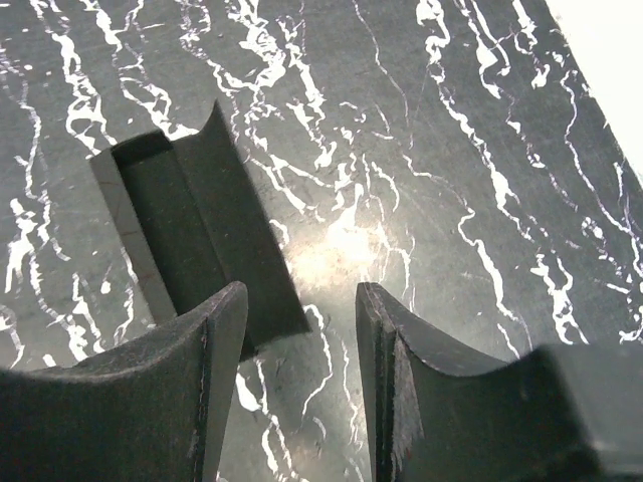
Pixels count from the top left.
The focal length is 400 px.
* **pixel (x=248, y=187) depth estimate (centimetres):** 29.0
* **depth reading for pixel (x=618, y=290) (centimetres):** 30.0
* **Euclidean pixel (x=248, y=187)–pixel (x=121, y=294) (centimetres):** 11.6
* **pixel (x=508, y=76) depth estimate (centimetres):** 31.8
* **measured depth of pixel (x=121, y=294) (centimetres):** 27.3
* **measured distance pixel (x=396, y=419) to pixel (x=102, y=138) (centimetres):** 29.1
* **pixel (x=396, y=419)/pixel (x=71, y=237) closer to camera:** pixel (x=396, y=419)
